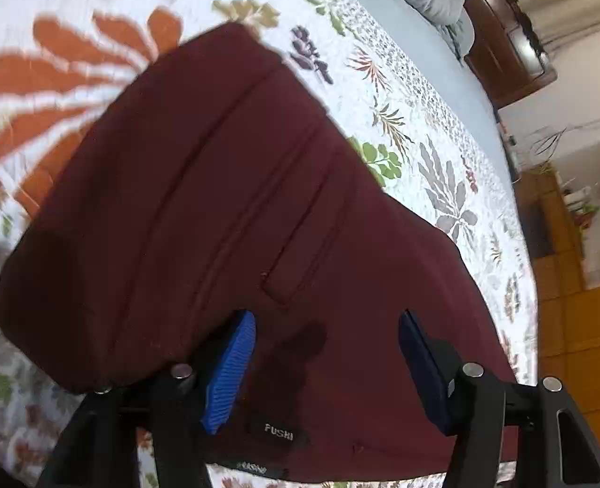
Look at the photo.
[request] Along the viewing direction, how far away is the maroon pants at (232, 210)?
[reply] Close to 12 cm.
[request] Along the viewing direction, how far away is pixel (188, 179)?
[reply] Close to 11 cm.
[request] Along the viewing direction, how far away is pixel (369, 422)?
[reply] Close to 14 cm.
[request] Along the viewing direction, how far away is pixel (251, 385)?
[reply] Close to 11 cm.
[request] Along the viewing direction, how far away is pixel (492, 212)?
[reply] Close to 51 cm.
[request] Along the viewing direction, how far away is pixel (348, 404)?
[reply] Close to 14 cm.
